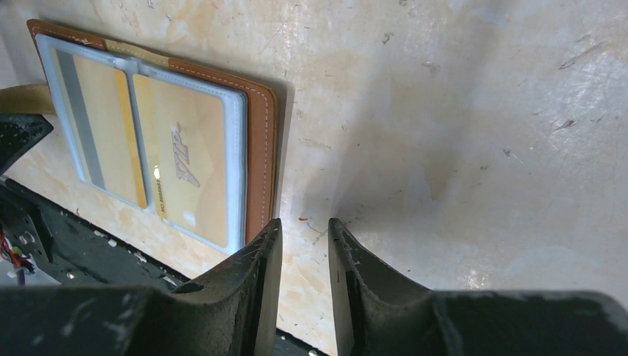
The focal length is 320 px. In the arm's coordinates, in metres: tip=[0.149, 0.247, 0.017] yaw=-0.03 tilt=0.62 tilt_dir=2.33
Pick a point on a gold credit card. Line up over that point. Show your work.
Gold credit card: pixel (179, 111)
Going straight down, the gripper lands at: (312, 217)
Gap right in the image ≈ -0.062 m
Gap up in the image ≈ 0.047 m
Image right, in the arm's axes = (cos(yaw), sin(yaw)) = (cos(-0.03), sin(-0.03)) = (1.000, -0.030)
Image up, in the arm's axes = (-sin(yaw), cos(yaw)) = (0.030, 1.000)
Move = gap right × image right + gap up × image up = -0.062 × (1.000, -0.030) + 0.047 × (0.030, 1.000) = (-0.061, 0.049) m
New position = tip + move = (0.149, 0.247) + (-0.061, 0.049) = (0.088, 0.296) m
Length of the move = √((-0.061)² + 0.049²) = 0.078 m
Lined up before moving (within 0.02 m)? 0.078 ≥ 0.02, so no
